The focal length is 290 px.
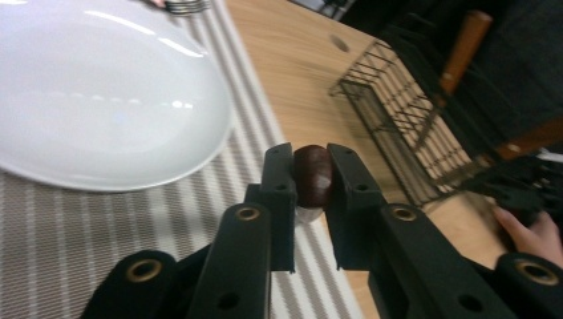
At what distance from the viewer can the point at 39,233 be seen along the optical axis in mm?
159

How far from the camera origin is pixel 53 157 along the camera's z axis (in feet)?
0.58

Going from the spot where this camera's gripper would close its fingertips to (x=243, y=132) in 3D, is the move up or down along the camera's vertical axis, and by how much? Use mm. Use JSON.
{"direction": "up", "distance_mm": 35}

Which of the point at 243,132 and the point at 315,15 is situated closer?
the point at 243,132

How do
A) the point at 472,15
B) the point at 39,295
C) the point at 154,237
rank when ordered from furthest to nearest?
1. the point at 472,15
2. the point at 154,237
3. the point at 39,295

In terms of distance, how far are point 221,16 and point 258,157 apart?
0.731ft

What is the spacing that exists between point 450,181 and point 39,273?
45.4cm

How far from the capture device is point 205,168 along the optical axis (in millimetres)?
243

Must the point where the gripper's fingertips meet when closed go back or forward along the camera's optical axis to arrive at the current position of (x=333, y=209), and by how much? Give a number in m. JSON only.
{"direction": "back", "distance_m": 0.026}

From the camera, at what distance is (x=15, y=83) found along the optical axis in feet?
0.64

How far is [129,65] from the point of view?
25.3cm

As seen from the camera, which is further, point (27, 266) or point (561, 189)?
point (561, 189)

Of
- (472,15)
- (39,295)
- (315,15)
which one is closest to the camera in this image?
(39,295)

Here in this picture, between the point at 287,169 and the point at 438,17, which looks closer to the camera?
the point at 287,169

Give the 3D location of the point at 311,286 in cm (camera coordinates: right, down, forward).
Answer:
(2.4, 10.4, 23.6)

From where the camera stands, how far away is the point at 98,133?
0.677 ft

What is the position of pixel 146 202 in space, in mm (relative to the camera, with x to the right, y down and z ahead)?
(-94, 30, 201)

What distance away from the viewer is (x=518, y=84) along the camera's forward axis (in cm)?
117.0

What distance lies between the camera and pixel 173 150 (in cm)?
22.8

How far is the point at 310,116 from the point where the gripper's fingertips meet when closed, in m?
0.27

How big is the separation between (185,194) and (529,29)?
1.50 metres

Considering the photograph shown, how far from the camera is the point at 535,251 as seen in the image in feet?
1.44

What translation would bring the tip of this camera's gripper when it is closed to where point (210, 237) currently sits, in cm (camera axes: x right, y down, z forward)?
(-6.2, 5.0, 9.9)

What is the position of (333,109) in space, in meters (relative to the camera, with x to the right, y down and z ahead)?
(0.075, -0.072, 0.412)

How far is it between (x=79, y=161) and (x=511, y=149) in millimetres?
341

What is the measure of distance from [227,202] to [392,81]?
1.632 feet

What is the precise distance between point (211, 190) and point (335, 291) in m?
0.14
